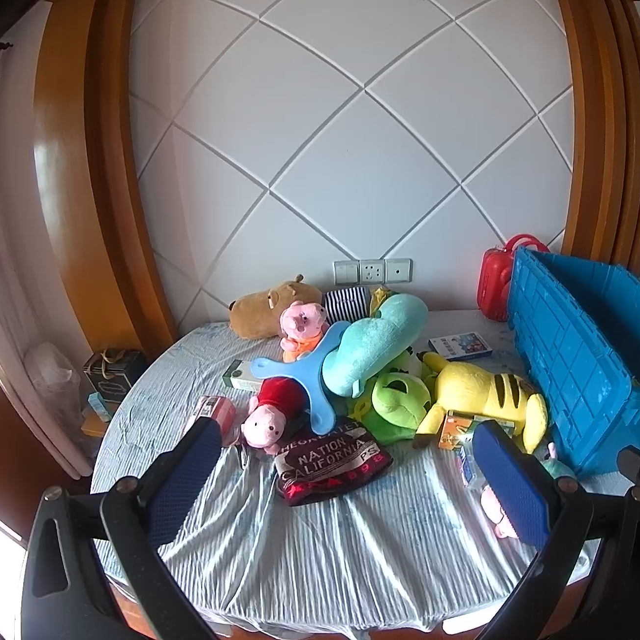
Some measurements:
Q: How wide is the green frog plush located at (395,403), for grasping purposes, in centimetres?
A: Roughly 11.8 cm.
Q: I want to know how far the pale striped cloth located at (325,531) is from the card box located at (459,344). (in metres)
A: Roughly 0.617 m.
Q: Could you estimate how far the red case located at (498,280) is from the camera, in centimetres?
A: Roughly 85.4 cm.
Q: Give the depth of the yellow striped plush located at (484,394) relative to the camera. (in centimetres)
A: Roughly 54.5 cm.
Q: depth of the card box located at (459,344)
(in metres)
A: Roughly 0.833 m.
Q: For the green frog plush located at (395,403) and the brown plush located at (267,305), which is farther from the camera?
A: The brown plush.
